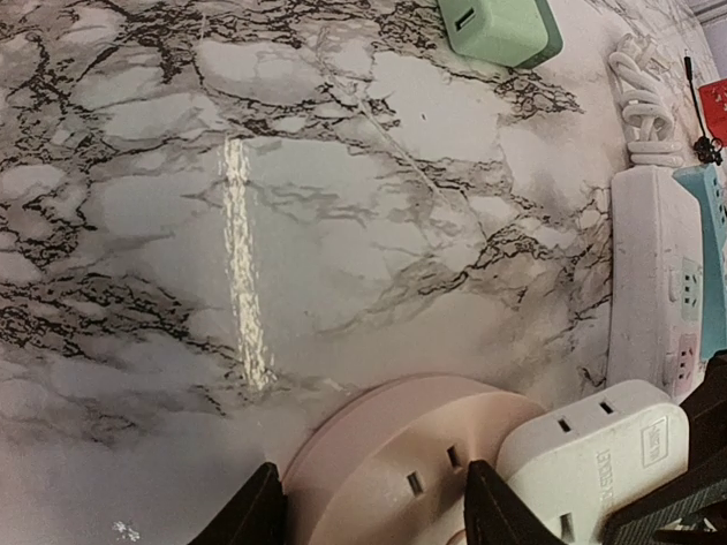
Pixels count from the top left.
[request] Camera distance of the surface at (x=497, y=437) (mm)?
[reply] Looks like 97 millimetres.
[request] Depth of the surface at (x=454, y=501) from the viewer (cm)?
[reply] Approximately 9.0 centimetres.
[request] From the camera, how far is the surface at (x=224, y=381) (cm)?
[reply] About 9.7 centimetres from the camera.
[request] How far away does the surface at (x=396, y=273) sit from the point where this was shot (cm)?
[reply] Estimated at 12.1 centimetres.
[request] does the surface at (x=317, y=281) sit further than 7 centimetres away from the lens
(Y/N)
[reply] Y
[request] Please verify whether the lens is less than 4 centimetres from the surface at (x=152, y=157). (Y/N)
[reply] N
